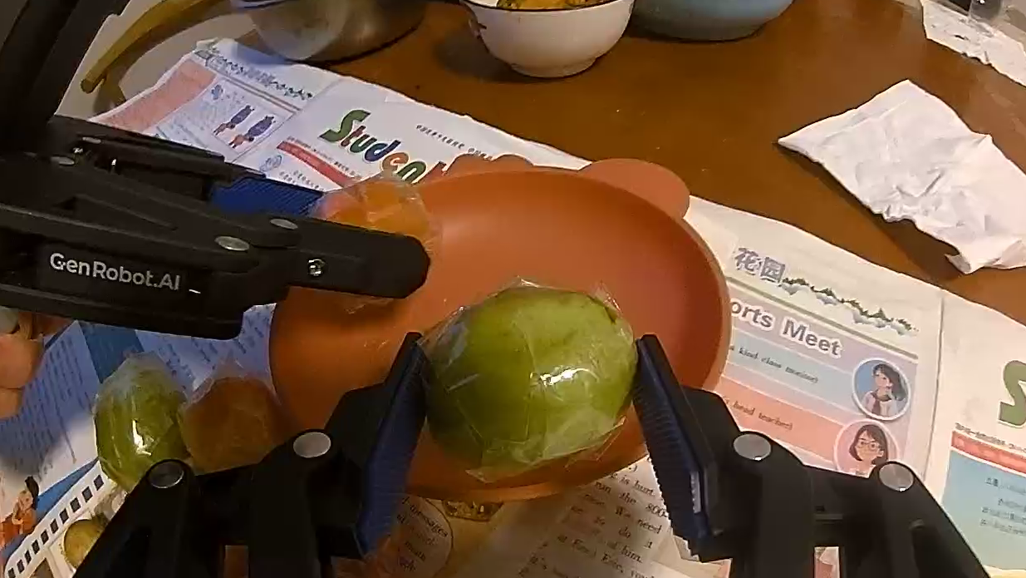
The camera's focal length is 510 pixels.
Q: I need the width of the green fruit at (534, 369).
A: Something like 0.047 m.
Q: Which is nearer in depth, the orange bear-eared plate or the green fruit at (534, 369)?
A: Going with the green fruit.
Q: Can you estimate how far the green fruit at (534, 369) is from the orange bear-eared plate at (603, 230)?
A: Straight line: 0.112 m.
